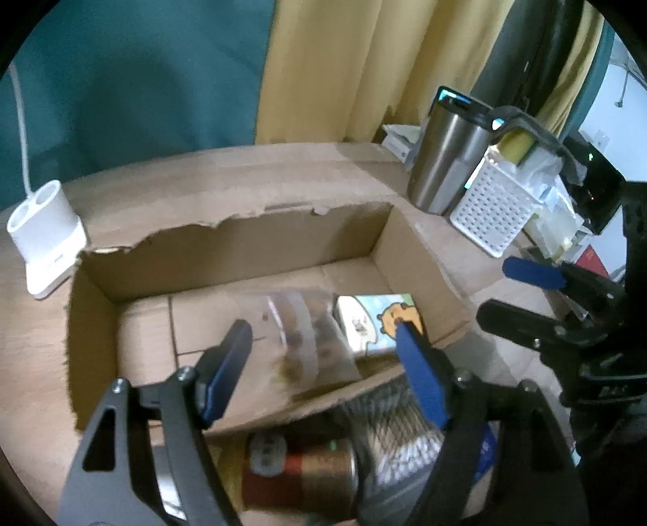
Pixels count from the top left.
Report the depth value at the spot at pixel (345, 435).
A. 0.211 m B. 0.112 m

B

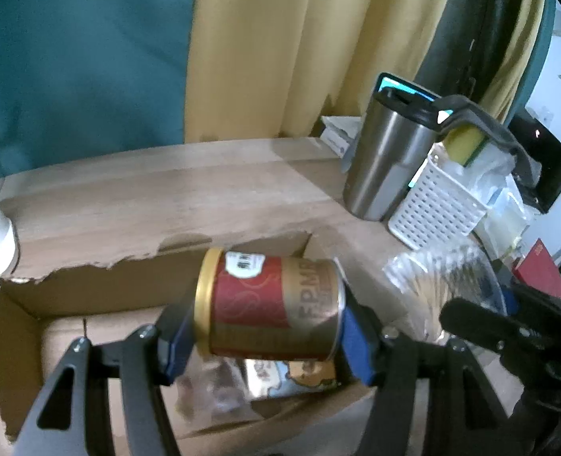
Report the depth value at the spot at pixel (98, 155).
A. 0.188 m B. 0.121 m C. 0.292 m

C

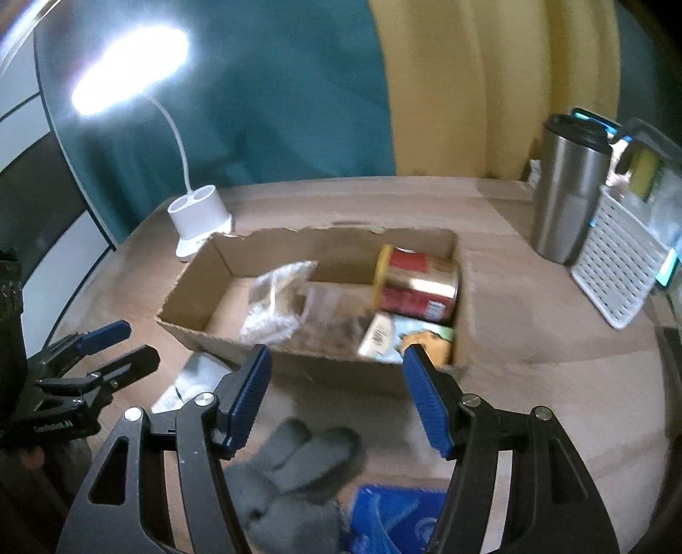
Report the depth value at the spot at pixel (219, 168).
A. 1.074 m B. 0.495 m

B

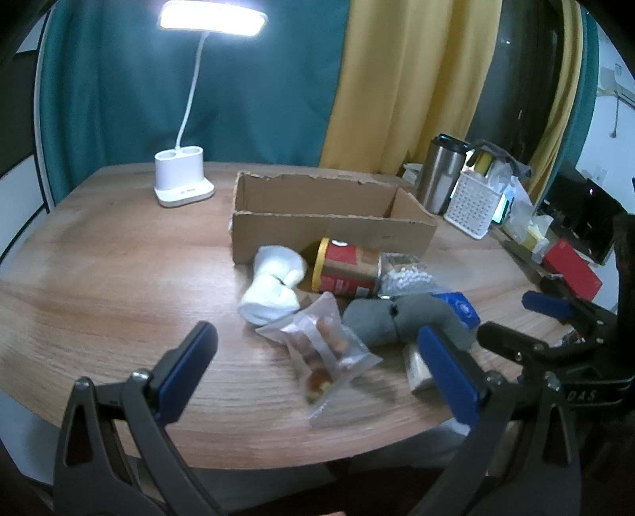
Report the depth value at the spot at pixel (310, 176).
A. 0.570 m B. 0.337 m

B

